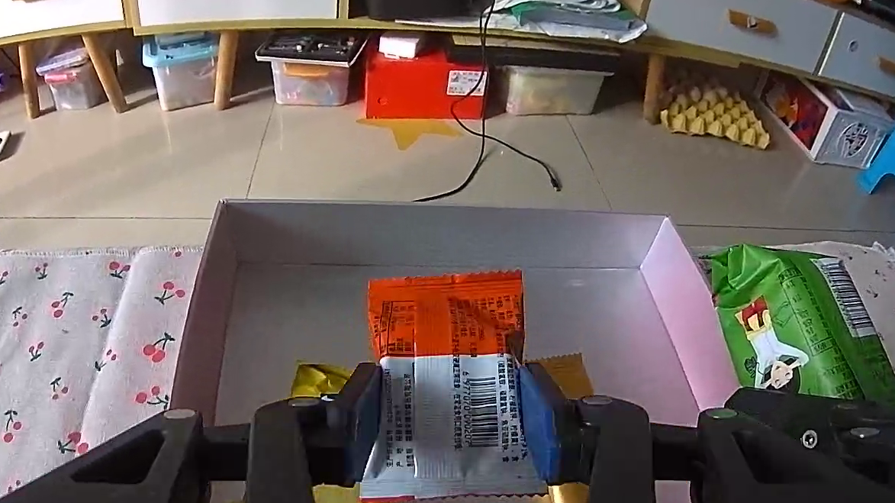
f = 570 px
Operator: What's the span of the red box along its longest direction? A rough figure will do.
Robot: 219mm
